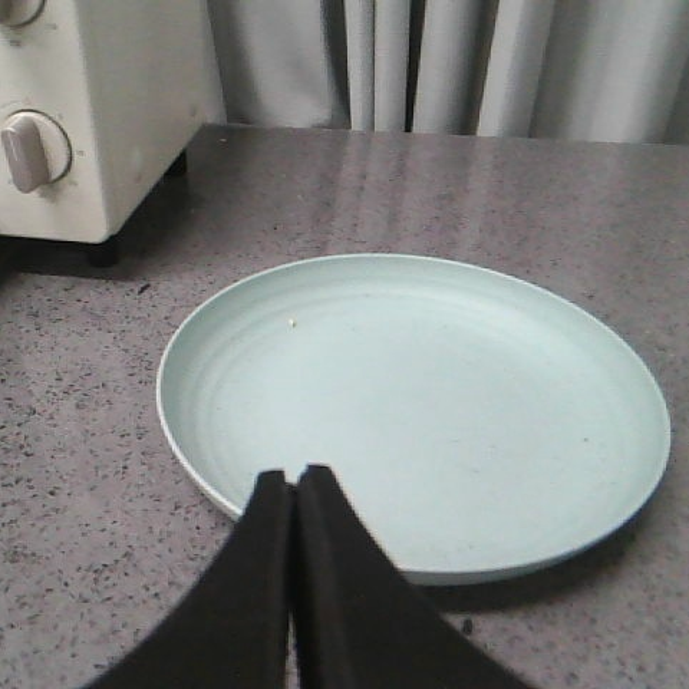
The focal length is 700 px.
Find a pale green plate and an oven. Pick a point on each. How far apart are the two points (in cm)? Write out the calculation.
Pale green plate: at (490, 427), depth ~ 29.4 cm
Oven: at (17, 118), depth ~ 33.9 cm
Offset across the image ~ 25.7 cm
Depth offset = 33.9 - 29.4 = 4.5 cm
Straight-line distance = sqrt(offset across the image**2 + depth offset**2) = sqrt(25.7**2 + 4.5**2) = 26.1 cm
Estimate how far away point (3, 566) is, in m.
0.236
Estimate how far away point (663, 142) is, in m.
0.630
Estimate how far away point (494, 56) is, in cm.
60.1
